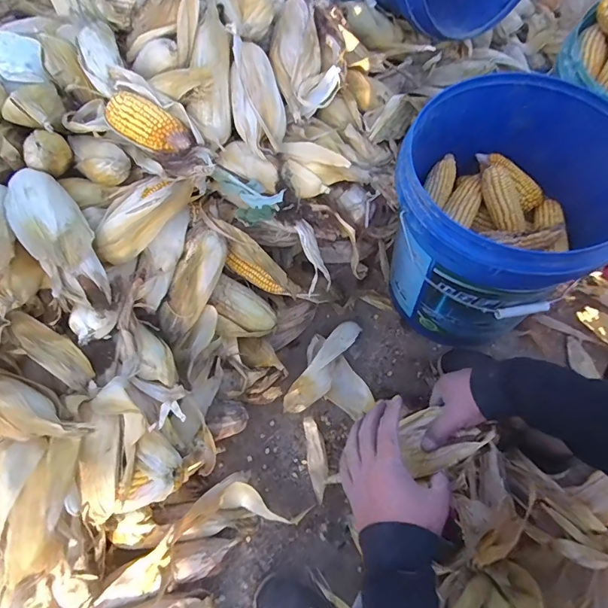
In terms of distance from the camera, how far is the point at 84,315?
0.539 meters

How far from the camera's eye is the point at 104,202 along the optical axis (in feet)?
1.951

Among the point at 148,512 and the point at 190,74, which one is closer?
the point at 190,74

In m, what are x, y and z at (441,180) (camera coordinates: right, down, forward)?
(0.238, -0.215, 0.751)

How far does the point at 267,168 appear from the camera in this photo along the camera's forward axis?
569 millimetres

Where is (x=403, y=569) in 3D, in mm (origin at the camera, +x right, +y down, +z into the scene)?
(94, 251, 410)

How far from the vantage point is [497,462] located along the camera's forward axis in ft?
2.160

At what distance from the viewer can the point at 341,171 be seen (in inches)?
23.21

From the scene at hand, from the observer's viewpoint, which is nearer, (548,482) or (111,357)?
(111,357)

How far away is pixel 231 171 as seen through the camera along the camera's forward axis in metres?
0.585

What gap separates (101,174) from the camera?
57.2cm

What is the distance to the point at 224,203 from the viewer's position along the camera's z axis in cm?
66.3

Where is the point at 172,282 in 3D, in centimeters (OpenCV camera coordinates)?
(-19.3, -3.1, 63.5)

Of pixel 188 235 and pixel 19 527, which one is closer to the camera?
pixel 19 527

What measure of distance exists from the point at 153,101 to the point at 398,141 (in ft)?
1.151

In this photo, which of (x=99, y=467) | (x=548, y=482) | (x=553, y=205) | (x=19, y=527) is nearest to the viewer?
(x=19, y=527)

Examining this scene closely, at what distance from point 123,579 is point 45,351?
0.379 meters

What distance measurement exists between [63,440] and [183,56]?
20.90 inches

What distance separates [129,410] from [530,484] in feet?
1.906

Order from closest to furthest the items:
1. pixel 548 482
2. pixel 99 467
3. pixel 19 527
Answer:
pixel 19 527 → pixel 99 467 → pixel 548 482

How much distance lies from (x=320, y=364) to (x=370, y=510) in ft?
1.136

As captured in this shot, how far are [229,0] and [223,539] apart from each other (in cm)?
81.1

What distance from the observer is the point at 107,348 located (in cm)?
56.8
